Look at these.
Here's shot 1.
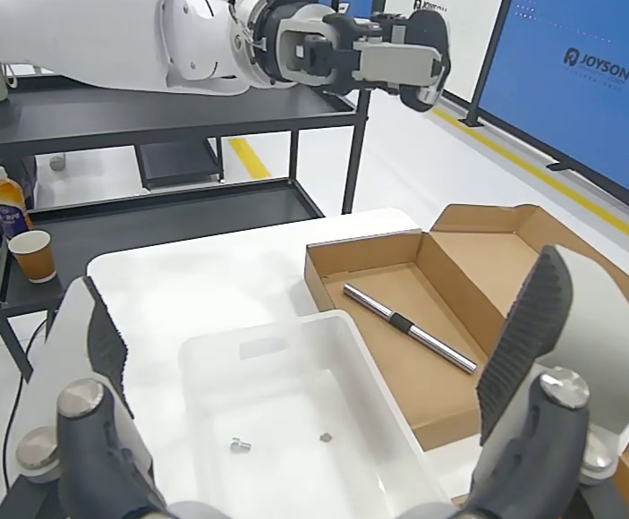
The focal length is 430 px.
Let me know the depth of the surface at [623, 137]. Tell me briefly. Approximately 176.3 cm.
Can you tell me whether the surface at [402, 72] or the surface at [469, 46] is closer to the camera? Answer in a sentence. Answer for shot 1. Pretty sure it's the surface at [402, 72].
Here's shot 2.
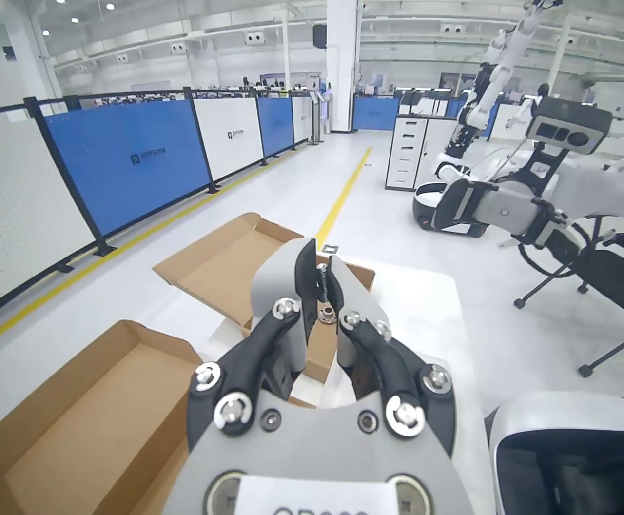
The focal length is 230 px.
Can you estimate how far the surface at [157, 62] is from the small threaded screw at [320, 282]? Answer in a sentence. It comes to 740.0 cm.
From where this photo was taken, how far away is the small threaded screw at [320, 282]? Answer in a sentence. I'd estimate 12.6 cm.
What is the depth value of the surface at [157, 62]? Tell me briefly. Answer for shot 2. Estimated at 494.3 cm.
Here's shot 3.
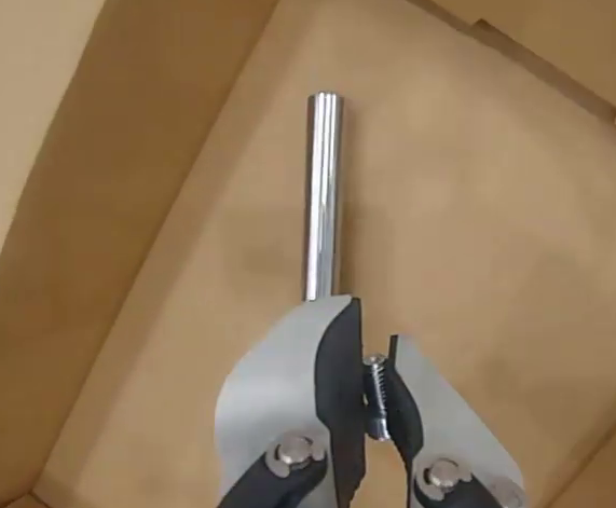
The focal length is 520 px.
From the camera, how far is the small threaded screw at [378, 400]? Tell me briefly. Somewhere near 12.1 cm.
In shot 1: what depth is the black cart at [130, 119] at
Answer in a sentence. The black cart at [130, 119] sits about 69.9 cm away.
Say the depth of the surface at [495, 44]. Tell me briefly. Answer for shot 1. 222.2 cm, roughly.
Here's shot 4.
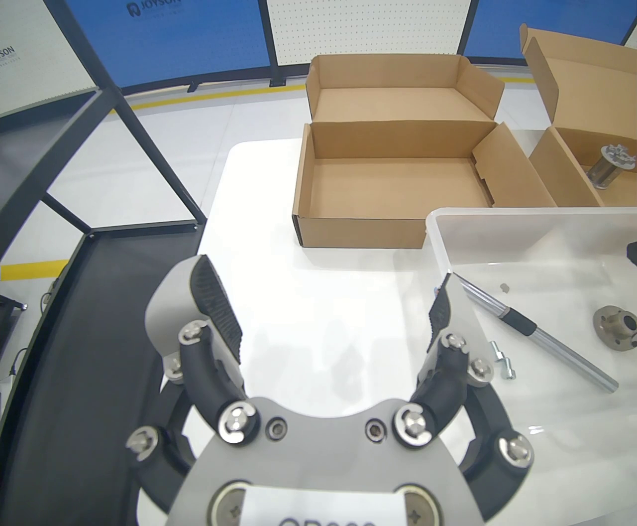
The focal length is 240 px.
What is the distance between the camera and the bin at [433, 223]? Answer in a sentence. I'd say 24.1 cm.
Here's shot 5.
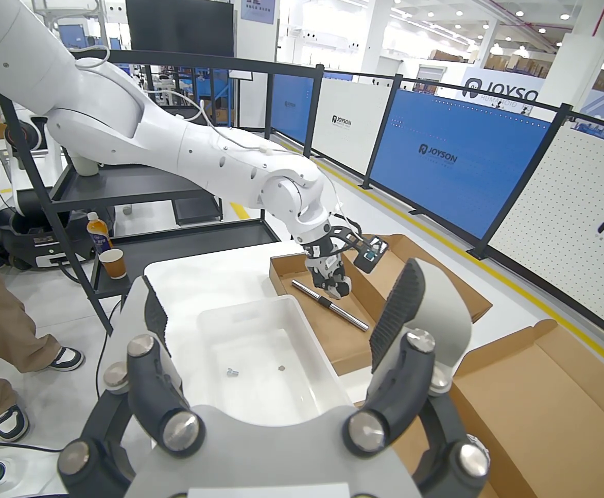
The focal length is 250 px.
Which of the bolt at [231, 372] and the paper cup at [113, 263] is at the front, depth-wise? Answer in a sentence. The bolt sits closer.
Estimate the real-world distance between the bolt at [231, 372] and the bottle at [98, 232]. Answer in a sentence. My estimate is 67.8 cm.
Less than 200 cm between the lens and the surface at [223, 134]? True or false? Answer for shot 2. False
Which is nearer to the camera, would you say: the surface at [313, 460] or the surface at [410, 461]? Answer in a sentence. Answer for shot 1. The surface at [410, 461] is the nearer one.
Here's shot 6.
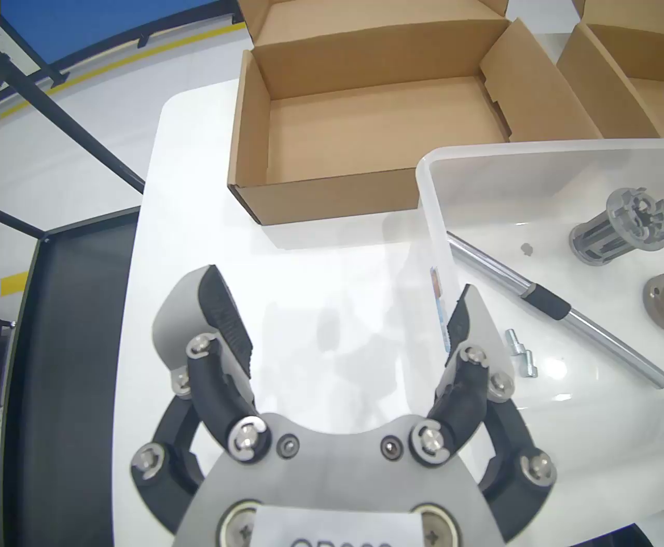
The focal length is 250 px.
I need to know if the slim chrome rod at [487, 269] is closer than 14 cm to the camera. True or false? False
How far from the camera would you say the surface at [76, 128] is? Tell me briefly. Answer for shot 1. About 67.2 cm.
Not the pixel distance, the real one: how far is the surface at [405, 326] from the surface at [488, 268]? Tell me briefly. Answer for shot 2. approx 162.1 cm
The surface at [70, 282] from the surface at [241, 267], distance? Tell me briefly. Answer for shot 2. Somewhere around 169.7 cm.
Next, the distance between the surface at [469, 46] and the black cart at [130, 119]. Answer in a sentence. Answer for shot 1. It's about 227.3 cm.
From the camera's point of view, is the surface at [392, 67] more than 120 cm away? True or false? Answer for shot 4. False
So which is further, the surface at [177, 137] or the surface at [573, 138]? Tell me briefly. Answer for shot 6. The surface at [177, 137], by depth.
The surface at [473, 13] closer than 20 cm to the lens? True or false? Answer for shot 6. False
